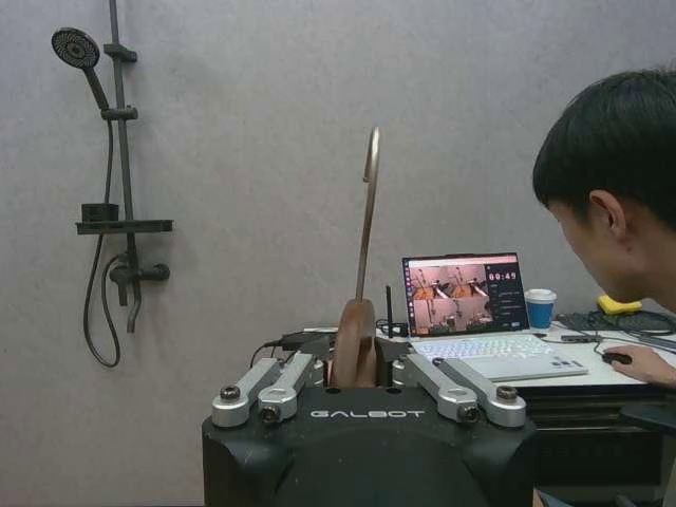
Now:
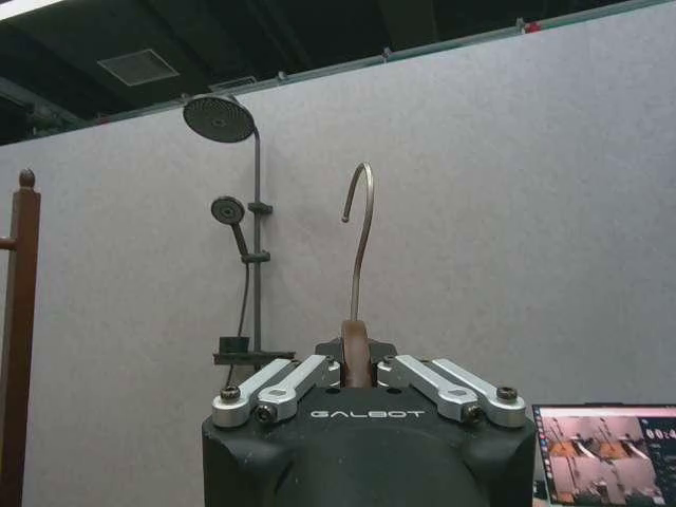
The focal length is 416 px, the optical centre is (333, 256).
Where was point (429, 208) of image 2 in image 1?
[316, 67]
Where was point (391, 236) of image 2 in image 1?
[275, 96]
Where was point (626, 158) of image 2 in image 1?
[505, 30]
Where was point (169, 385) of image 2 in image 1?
[24, 261]
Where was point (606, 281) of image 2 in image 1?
[474, 150]
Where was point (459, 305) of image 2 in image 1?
[343, 171]
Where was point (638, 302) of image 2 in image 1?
[496, 170]
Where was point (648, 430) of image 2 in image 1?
[490, 274]
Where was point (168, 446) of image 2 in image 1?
[31, 325]
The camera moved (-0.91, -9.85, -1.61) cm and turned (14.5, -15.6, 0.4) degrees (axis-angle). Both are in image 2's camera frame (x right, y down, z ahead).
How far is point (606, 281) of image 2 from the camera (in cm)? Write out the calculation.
In image 1: (474, 150)
Lens distortion: small
Without the rotation = (474, 150) rotated by (-14.5, 15.6, -0.4) degrees = (609, 249)
Disparity in y = 249 - 281 = -32 px
Pixels from centre = 249 - 256 = -7 px
Depth = (focal length × move down - pixels from centre × move ahead) / disparity = (416 × (-9.85) - (-7) × (-1.61)) / (-32) = (-4097.6 - 11.27) / (-32) = -4108.87 / (-32) = 128.4 cm
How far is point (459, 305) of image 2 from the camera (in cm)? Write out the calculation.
In image 1: (343, 171)
Lens distortion: small
Without the rotation = (343, 171) rotated by (-14.5, 15.6, -0.4) degrees = (459, 276)
Disparity in y = 276 - 305 = -29 px
Pixels from centre = 276 - 256 = 20 px
Depth = (focal length × move down - pixels from centre × move ahead) / disparity = (416 × (-9.85) - 20 × (-1.61)) / (-29) = (-4097.6 - (-32.2)) / (-29) = -4065.4 / (-29) = 140.2 cm
